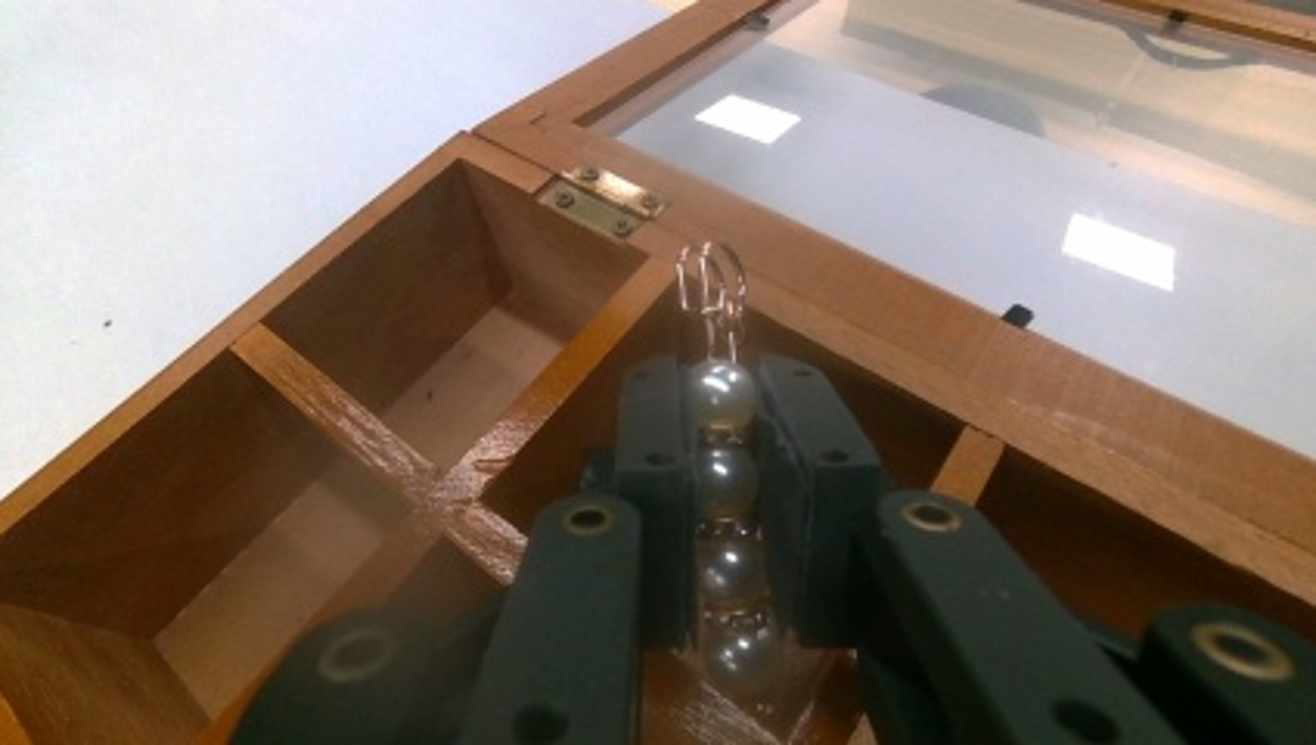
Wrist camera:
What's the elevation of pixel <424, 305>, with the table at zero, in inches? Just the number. 0.9
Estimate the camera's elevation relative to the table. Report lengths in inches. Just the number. 5.9
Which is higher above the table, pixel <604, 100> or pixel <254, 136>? pixel <604, 100>
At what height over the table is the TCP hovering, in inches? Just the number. 2.0
